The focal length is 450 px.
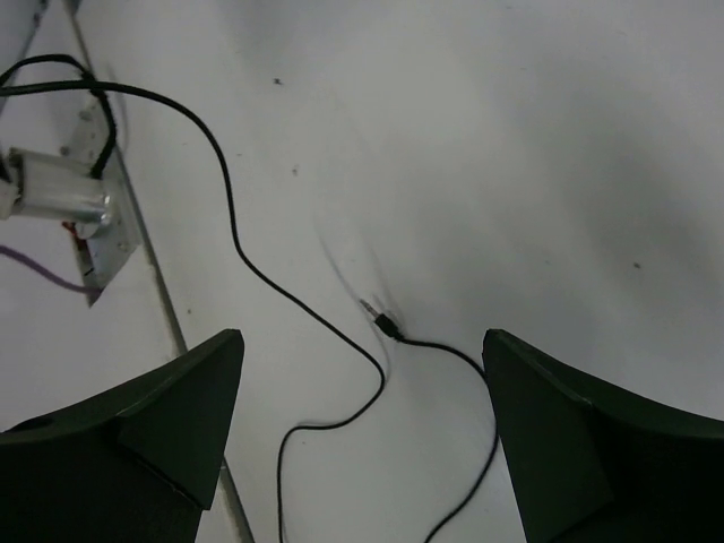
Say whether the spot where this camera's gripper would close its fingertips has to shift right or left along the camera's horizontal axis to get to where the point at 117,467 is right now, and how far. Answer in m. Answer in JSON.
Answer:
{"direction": "left", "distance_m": 0.040}

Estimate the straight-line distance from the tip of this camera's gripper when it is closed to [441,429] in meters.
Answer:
0.13

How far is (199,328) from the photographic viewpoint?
385mm

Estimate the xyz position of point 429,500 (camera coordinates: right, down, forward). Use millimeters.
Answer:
(34, 129, 255)

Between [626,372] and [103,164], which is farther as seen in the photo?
[103,164]

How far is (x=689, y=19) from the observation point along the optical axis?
0.618 ft

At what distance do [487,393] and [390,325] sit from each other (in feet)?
0.22

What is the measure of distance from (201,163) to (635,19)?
0.33 meters

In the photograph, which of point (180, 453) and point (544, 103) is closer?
point (180, 453)

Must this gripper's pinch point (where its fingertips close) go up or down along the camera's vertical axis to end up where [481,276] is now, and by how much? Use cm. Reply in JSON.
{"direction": "up", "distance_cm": 2.2}

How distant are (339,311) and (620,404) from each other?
0.22m

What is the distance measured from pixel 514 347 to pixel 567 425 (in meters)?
0.04

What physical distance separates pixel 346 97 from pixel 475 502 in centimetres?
25.8

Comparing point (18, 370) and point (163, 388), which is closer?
point (163, 388)

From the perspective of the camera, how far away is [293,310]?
320mm

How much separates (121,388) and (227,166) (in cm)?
30.1

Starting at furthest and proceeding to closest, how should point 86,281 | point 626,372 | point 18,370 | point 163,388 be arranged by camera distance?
point 18,370 → point 86,281 → point 626,372 → point 163,388

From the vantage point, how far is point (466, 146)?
0.25m

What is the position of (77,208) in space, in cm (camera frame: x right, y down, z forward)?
(-29.7, -6.9, 44.7)

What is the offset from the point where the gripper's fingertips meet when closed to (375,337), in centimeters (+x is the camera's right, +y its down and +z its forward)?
(0.6, 1.6, 13.0)

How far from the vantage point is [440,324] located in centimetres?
25.3

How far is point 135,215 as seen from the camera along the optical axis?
449 millimetres

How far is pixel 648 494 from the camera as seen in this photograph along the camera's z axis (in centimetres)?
6.3

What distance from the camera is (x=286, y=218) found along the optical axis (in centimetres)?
32.5

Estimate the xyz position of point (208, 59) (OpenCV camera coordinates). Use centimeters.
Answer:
(-14.1, -19.1, 38.6)

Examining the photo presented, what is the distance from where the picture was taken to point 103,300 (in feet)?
1.57

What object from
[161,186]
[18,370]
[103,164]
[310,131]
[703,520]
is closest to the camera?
[703,520]
